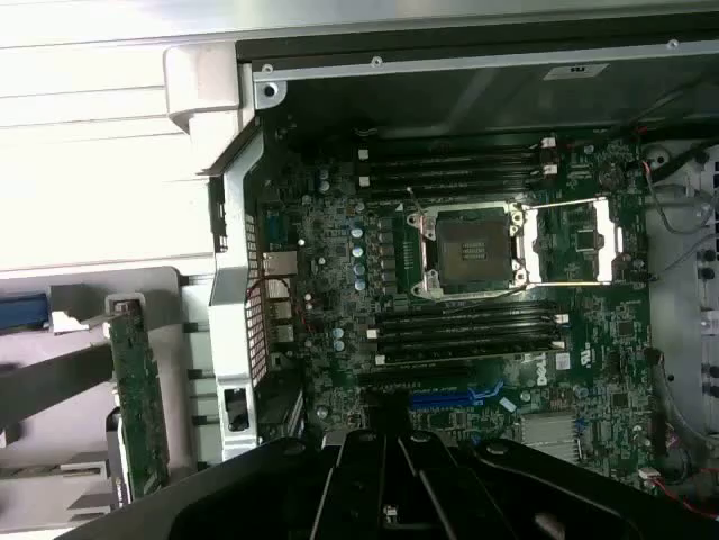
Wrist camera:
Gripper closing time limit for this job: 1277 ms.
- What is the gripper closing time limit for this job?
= The gripper closing time limit is 1277 ms.
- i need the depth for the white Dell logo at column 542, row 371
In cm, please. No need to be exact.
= 36
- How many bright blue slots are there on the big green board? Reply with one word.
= One
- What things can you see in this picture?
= A green circuit board with a socket, dark memory slots, a blue slot and a heatsink, plus a metal case, some cables, a separate green card and a black gripper.
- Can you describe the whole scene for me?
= The camera looks down into an open metal computer case with a large green circuit board inside. A black gripper reaches in from the bottom edge, and a smaller green card sits off to the left outside the case. Cables run along the right side.
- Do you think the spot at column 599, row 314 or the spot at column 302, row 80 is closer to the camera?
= spot at column 302, row 80
